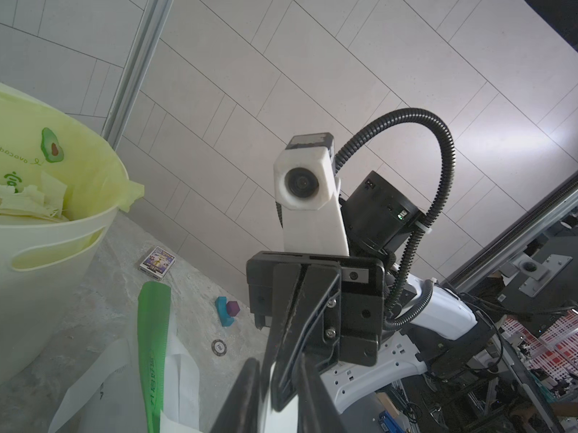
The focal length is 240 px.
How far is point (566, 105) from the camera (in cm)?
52.7
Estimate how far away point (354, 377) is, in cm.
45.4
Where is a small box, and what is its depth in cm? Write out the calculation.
Pixel: (158, 262)
Opposite edges: (148, 275), (166, 251)
Span in the image = √((166 − 148)² + (275 − 251)²) = 30 px
Actual span ≈ 8.0 cm
Distance from the camera = focal length × actual span ÷ span in the image = 240 × 8.0 ÷ 30 = 64.0 cm
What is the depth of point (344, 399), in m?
0.45
